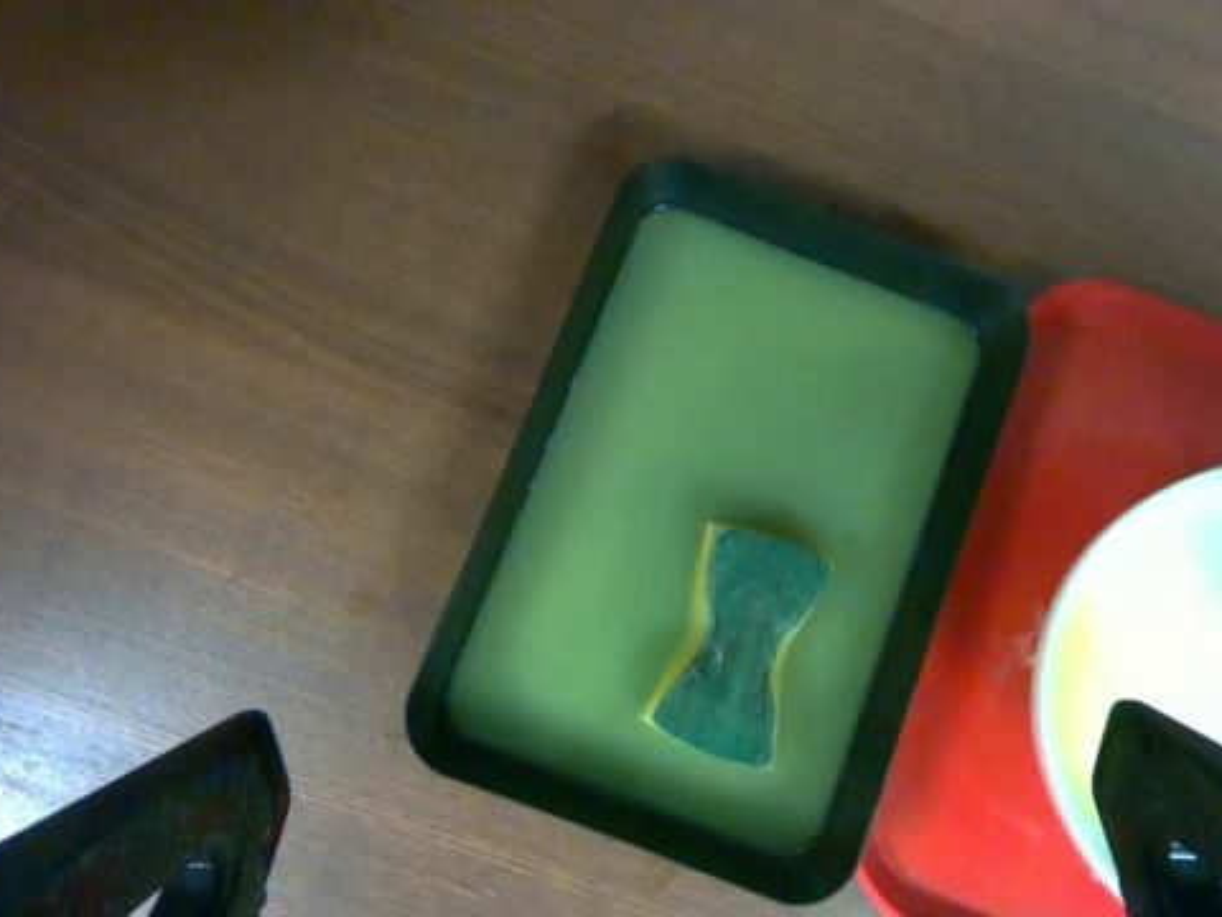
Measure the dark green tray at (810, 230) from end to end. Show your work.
Physical size ≈ 28.1 cm
Edge pixels: (612, 835), (843, 217)
Size in pixels = √((843 − 612)² + (835 − 217)²) = 660 px
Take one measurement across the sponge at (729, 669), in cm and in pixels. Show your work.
Physical size ≈ 9.5 cm
Edge pixels: (705, 751), (770, 536)
Size in pixels = √((770 − 705)² + (751 − 536)²) = 225 px
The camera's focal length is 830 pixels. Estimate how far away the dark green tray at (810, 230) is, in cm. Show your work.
Distance = focal length × physical size / size in pixels = 830 × 28.1 / 660 = 35.3 cm
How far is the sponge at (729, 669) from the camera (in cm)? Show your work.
Distance = focal length × physical size / size in pixels = 830 × 9.5 / 225 = 35.0 cm
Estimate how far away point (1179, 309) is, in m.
0.388
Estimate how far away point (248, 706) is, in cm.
34.9
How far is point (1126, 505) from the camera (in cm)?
38.6
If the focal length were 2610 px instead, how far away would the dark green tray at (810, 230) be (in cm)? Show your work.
Distance = focal length × physical size / size in pixels = 2610 × 28.1 / 660 = 111.1 cm
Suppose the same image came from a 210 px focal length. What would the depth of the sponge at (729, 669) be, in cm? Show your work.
Distance = focal length × physical size / size in pixels = 210 × 9.5 / 225 = 8.9 cm
